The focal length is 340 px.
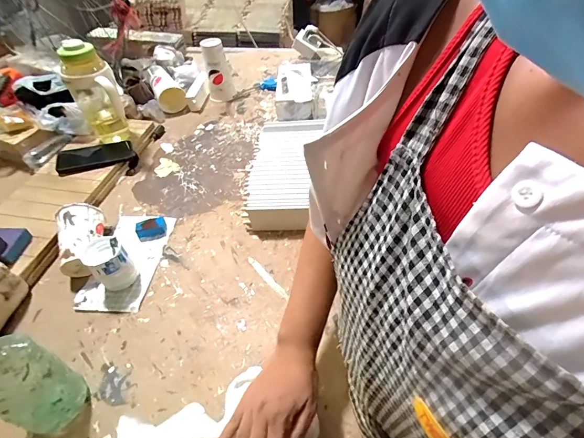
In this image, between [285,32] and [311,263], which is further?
[285,32]

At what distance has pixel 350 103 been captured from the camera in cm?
28.9

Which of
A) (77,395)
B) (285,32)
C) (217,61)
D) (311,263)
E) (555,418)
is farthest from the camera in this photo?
(285,32)

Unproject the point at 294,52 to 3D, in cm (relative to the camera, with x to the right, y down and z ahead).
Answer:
(1.5, -67.9, 138.7)

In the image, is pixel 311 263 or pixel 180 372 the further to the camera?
pixel 180 372

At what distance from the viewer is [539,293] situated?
16.0 centimetres

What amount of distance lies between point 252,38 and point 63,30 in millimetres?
824

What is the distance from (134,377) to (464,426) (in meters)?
0.498

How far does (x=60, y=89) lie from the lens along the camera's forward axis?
0.982 m

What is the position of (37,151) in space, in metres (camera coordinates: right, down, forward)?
(-0.682, -0.181, 0.942)

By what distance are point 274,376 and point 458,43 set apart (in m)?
0.378

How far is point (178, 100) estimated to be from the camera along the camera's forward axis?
1110 millimetres

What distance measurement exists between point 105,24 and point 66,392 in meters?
1.633

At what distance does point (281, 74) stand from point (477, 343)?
3.104 feet

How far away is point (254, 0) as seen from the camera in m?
2.416

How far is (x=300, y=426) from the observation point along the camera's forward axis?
381 millimetres

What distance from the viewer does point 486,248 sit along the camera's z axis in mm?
177

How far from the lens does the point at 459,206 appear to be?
188 mm

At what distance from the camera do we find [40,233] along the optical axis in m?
0.734

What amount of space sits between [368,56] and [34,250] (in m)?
0.741

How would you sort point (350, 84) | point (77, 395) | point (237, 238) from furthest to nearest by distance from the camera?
point (237, 238), point (77, 395), point (350, 84)

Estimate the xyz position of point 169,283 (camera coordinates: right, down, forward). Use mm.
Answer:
(-228, 122, 649)

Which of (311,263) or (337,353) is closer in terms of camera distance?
(311,263)
